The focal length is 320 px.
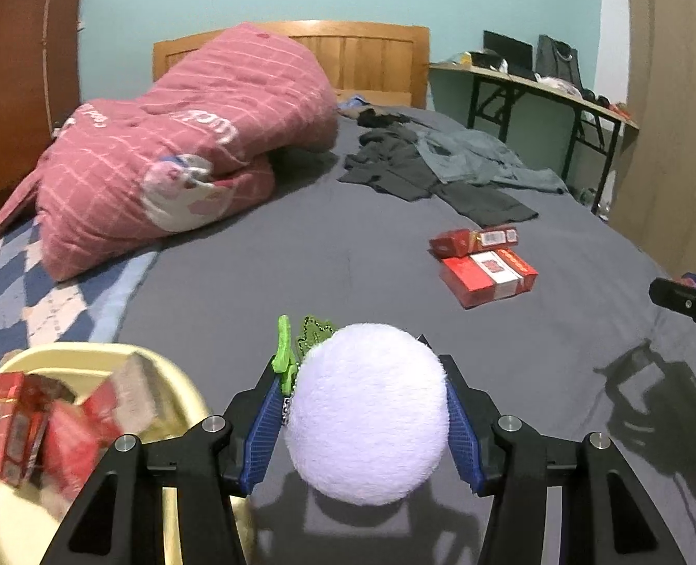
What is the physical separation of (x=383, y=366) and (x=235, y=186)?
0.403m

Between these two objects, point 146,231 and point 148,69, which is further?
point 148,69

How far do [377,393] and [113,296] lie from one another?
36.3 cm

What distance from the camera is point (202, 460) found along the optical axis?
0.062m

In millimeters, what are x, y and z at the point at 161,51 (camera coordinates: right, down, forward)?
(-1092, -1331, 1266)

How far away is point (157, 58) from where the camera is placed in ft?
4.229

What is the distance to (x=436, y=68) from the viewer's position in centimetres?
142.1

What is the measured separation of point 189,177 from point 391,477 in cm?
39.8

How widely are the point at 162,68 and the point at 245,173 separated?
1697mm

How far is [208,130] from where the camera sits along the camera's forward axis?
36.5 cm

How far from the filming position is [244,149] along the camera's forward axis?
0.401 m

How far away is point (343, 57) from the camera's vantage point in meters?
1.464

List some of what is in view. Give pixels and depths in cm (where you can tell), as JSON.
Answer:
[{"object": "grey bedsheet", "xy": [305, 263]}, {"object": "white plush ball", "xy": [368, 413], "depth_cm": 8.9}, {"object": "quilted pink duvet", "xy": [176, 154], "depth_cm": 34.3}, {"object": "green plastic clip", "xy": [285, 346]}]

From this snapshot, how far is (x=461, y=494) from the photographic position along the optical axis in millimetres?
133

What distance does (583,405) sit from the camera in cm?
16.8

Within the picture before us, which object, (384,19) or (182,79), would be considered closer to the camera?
(182,79)

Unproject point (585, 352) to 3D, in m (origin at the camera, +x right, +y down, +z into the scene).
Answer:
(0.192, 0.057, 0.207)

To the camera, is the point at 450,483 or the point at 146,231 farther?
the point at 146,231
